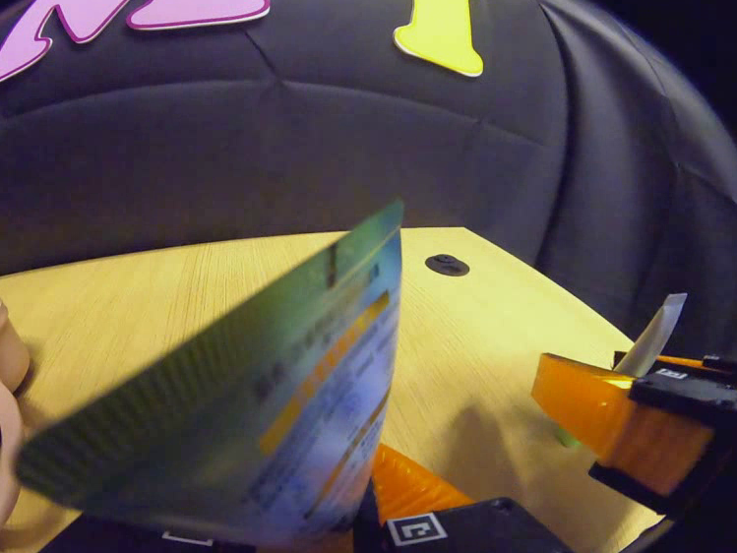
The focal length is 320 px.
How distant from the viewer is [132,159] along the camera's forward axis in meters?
0.255

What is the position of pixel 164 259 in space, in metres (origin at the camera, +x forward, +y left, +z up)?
(0.332, 0.249, 0.029)

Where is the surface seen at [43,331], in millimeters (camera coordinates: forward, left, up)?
(182, 317, -54)

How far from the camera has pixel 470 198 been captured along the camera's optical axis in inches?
19.34

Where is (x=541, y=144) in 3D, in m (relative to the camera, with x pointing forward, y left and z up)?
(0.466, -0.328, 0.273)

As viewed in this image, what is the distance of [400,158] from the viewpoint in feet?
1.309

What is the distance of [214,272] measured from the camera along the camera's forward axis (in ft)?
1.044

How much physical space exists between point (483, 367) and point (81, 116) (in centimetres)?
48.2

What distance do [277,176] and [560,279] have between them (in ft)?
1.982

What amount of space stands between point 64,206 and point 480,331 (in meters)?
0.496

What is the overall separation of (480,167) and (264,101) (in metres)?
0.335

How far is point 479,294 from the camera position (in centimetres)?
34.4

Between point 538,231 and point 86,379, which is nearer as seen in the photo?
point 86,379

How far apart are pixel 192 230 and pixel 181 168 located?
0.099 m

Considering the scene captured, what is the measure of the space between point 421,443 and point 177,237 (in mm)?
378

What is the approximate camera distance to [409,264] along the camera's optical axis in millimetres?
387

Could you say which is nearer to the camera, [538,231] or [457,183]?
[457,183]

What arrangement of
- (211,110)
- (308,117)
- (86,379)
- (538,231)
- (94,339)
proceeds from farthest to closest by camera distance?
1. (538,231)
2. (308,117)
3. (211,110)
4. (94,339)
5. (86,379)

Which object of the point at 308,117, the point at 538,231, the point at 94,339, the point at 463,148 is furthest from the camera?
the point at 538,231

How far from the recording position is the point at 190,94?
239mm

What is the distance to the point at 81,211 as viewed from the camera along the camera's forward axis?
25.7 centimetres

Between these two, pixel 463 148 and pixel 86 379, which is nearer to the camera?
pixel 86 379

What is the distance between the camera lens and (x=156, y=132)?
0.249m
